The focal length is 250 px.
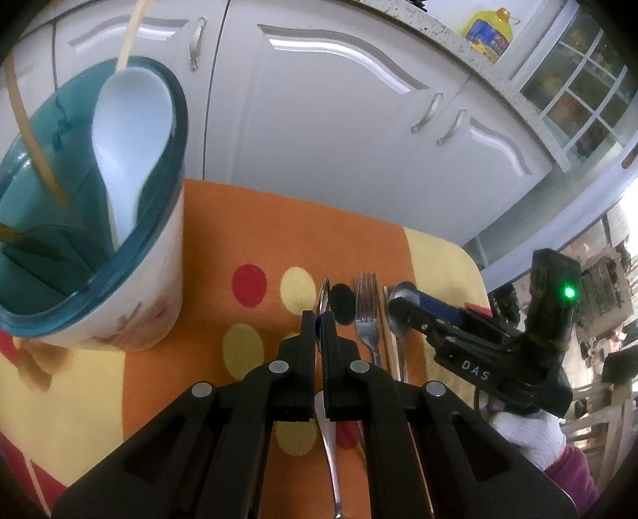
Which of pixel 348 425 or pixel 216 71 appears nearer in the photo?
pixel 348 425

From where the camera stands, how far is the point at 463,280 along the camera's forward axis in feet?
0.942

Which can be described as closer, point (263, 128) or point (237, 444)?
point (237, 444)

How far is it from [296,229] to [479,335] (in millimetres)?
205

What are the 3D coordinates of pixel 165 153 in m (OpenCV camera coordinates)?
(-0.058, -0.041, 0.075)

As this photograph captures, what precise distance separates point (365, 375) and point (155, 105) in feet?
0.427

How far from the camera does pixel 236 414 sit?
57 millimetres

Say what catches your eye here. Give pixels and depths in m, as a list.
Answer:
- cabinets (339,120): 0.425 m

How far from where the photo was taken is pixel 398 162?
51.2cm

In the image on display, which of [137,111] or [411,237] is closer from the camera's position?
[137,111]

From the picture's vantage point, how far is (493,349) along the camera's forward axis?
0.421 feet

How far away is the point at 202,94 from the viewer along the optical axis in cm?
35.5

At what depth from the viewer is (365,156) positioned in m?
0.503

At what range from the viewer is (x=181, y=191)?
78 mm

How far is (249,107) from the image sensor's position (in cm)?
39.6

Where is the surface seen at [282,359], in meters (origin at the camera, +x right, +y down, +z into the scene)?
(-0.013, 0.037, 0.087)

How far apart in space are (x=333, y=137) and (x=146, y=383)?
50.4 cm

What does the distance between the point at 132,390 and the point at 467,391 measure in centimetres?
31.5
